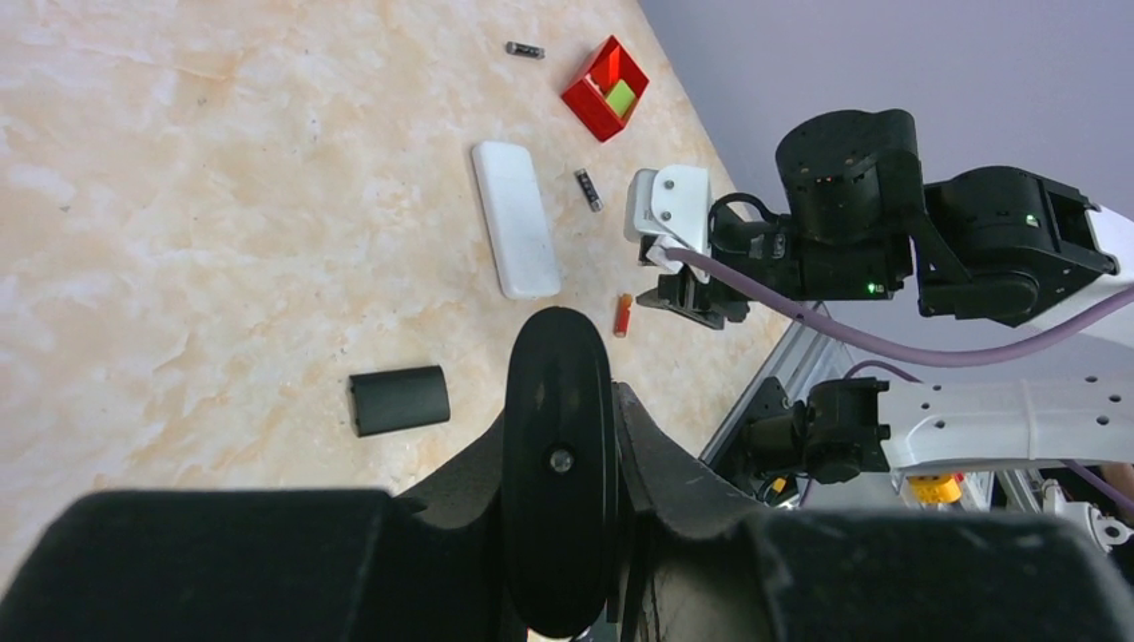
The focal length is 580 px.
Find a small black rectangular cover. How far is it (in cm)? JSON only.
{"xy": [397, 399], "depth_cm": 37.6}
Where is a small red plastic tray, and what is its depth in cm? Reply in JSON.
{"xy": [590, 100], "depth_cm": 56.5}
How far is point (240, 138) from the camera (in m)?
0.358
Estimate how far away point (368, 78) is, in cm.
43.2
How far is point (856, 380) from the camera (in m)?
0.531
